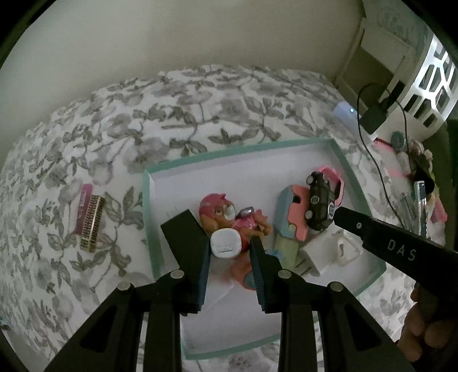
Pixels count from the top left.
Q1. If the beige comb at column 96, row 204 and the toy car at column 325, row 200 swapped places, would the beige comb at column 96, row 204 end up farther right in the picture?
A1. Yes

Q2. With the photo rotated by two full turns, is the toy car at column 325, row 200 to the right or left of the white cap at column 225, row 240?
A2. Right

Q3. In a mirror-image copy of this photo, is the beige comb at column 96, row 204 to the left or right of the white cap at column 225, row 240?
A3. Right

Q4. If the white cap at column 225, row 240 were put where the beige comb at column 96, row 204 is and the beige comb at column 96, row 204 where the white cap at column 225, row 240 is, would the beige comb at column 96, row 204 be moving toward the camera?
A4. Yes

